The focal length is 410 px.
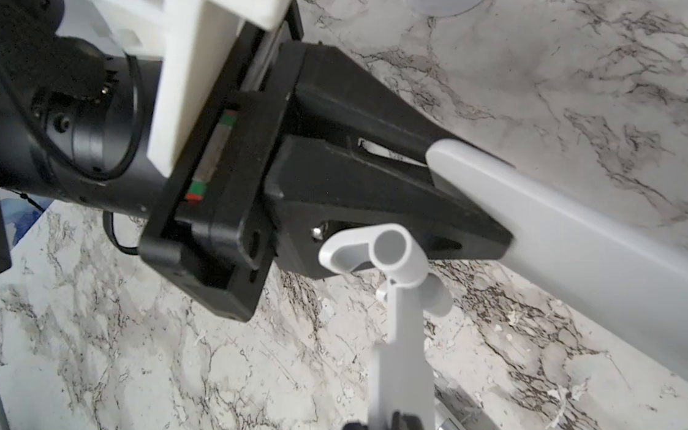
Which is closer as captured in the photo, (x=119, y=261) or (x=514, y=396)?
(x=514, y=396)

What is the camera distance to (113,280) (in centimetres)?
44.4

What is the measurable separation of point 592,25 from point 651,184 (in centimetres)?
13.2

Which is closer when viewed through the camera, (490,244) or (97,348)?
(490,244)

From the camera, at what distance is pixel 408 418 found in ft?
0.279

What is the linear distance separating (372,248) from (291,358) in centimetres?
25.7

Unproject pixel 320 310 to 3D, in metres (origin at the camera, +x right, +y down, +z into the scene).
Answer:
(-0.018, 0.072, 0.337)

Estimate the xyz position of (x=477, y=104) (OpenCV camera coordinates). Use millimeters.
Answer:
(112, -86, 335)

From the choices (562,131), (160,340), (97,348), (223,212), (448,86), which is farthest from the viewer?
(97,348)

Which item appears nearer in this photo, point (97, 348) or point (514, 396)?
point (514, 396)

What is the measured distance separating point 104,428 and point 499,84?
0.450 meters

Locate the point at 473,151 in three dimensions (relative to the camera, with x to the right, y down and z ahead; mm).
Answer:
(39, -18, 122)

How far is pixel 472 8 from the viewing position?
36.0 centimetres

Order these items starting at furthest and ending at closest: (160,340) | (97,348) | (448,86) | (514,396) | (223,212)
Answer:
1. (97,348)
2. (160,340)
3. (448,86)
4. (514,396)
5. (223,212)

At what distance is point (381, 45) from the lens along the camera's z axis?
0.394 m

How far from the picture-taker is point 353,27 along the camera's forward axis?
0.415 meters

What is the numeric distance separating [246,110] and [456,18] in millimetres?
299

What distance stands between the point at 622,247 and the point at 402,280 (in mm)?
58

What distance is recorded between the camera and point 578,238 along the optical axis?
0.112m

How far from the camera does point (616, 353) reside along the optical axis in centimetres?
24.6

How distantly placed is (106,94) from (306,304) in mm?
232

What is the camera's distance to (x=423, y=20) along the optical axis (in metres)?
0.382

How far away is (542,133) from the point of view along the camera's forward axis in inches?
12.07
